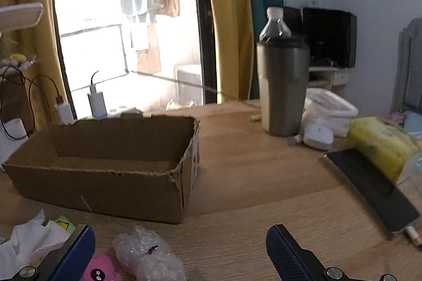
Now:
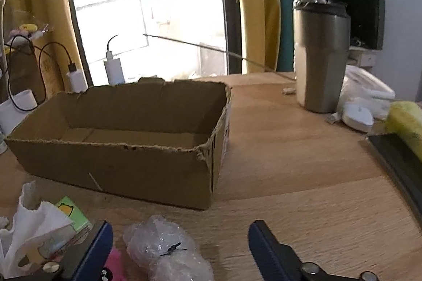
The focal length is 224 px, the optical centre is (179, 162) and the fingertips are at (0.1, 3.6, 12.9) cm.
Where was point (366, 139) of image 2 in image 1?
[325, 156]
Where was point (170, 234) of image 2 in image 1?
[150, 239]
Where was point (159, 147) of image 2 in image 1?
[139, 173]
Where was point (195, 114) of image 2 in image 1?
[168, 145]
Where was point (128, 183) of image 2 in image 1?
[114, 203]
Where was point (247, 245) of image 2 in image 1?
[215, 250]
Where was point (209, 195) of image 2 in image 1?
[181, 211]
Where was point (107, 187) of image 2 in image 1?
[96, 208]
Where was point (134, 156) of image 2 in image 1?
[119, 181]
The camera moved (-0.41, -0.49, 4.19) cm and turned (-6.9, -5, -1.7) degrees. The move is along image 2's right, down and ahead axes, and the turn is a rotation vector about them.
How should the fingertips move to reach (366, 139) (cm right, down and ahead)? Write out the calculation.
Match in image 1: (325, 156)
Lens distortion: too large to triangulate
Estimated depth ≈ 21.2 cm
Right of the camera ≈ 24.1 cm
Down from the camera ≈ -3.0 cm
From the fingertips = (right, down, depth) - fingertips = (24.1, -3.0, 21.2) - (0.1, 3.6, 12.9) = (24.0, -6.6, 8.3) cm
Between the fingers? no
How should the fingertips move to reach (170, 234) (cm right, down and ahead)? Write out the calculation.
Match in image 1: (150, 239)
Lens distortion: small
Without the rotation = (150, 239) rotated by (6.9, 5, 1.7) degrees = (169, 209)
Shift in y = 209 - 234 = -25 px
Pixels from centre = 209 - 162 = 47 px
Depth = (focal length * move down - pixels from centre * move ahead) / shift = (224 * (-0.49) - 47 * 4.19) / (-25) = (-109.76 - 196.93) / (-25) = -306.69 / (-25) = 12.3 cm
Right of the camera = (x - centre x) * depth / focal length = (170 - 179) * 12.3 / 224 = -0.5 cm
Down from the camera = (y - centre y) * depth / focal length = (234 - 162) * 12.3 / 224 = 4.0 cm
From the fingertips = (right, down, depth) - fingertips = (-0.5, 4.0, 12.3) - (0.1, 3.6, 12.9) = (-0.6, 0.4, -0.6) cm
Between the fingers? yes
